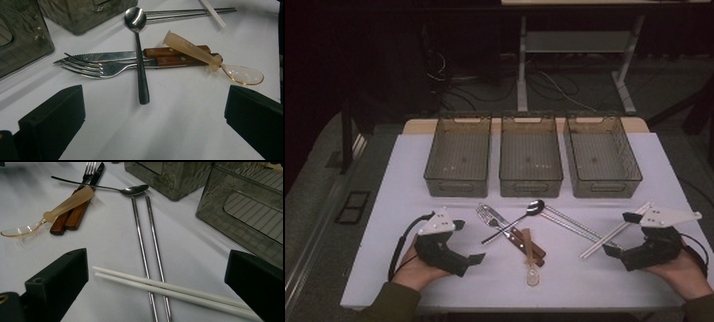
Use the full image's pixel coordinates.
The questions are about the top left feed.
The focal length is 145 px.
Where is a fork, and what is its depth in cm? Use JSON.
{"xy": [100, 68], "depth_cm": 16.8}
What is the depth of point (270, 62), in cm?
22.5
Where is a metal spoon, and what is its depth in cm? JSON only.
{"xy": [139, 53], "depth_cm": 18.6}
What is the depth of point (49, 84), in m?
0.152
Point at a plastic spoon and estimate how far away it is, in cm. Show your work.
Pixel: (214, 61)
Endpoints: (164, 38), (261, 82)
Apparent size = √((261 - 164)² + (82 - 38)²) = 107 px
Real size ≈ 12.7 cm
Distance from the camera = focal length × real size / apparent size = 145 × 12.7 / 107 = 17.2 cm
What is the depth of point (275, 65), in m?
0.224
